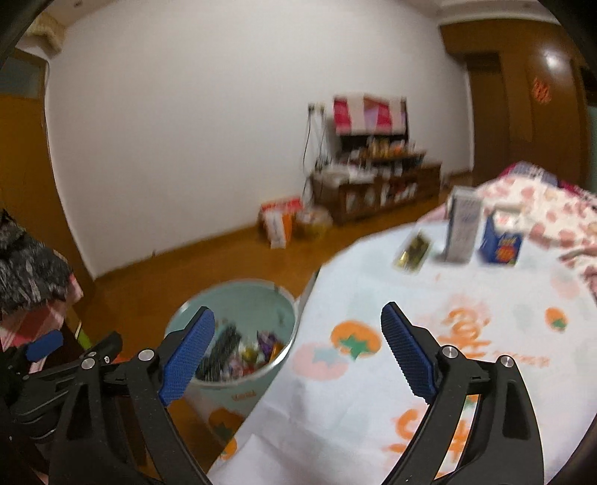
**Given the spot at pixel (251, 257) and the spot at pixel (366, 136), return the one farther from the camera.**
The spot at pixel (366, 136)

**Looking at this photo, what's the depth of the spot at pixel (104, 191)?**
146 centimeters

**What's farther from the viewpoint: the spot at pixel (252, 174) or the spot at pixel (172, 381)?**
The spot at pixel (252, 174)

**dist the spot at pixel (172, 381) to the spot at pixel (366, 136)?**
236 centimeters

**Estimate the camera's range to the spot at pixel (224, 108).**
162 centimeters

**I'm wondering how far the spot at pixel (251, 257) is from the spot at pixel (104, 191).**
147 centimeters

